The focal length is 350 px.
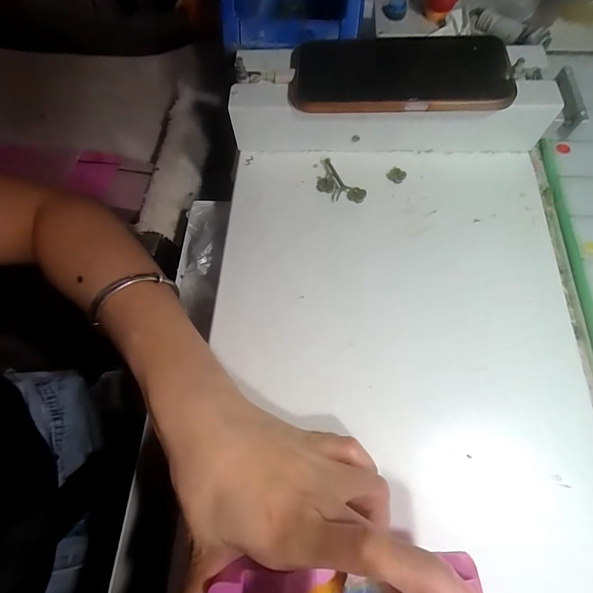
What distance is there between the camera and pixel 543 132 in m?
0.282

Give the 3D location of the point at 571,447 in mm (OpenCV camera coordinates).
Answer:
(170, 93, 215)

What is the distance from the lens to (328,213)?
287 millimetres

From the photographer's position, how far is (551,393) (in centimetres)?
22.9

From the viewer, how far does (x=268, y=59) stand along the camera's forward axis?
0.291 metres

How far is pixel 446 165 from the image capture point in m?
0.297

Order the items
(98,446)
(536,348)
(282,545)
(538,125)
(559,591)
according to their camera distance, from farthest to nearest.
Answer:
(98,446) > (538,125) > (536,348) > (559,591) > (282,545)

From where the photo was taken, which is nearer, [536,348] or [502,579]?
[502,579]

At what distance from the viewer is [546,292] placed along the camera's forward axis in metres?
0.254

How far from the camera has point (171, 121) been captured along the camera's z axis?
16.59 inches

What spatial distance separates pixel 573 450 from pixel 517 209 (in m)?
0.179

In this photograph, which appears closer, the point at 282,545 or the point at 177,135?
the point at 282,545

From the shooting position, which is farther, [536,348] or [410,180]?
[410,180]

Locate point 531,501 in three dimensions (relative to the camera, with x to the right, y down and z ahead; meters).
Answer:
(0.140, 0.123, 0.207)

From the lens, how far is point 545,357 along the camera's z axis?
23.9 cm

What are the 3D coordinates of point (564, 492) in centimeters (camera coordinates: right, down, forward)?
(15.9, 11.6, 20.5)

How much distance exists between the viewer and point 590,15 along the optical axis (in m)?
0.375

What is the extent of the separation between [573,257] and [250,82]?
28.7 centimetres

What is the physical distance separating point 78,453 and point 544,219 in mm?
457

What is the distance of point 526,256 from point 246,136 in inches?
9.65

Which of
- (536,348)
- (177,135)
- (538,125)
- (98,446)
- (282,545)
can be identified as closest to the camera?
(282,545)

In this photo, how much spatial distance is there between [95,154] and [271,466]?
1.405 feet

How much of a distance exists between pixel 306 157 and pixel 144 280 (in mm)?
177
